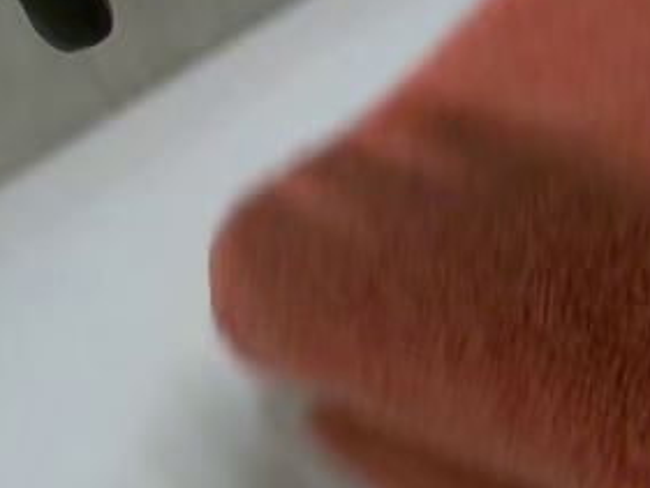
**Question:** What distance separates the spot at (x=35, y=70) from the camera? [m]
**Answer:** 0.624 meters

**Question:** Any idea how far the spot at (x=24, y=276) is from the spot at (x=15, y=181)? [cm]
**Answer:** 16.2 centimeters

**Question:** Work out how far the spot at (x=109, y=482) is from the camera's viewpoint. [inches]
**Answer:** 10.9 inches

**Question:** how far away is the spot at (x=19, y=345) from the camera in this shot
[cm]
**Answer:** 40.5 centimeters

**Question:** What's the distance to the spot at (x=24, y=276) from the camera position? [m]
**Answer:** 0.491 meters

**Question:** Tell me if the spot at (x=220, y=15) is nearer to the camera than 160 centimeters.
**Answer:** yes

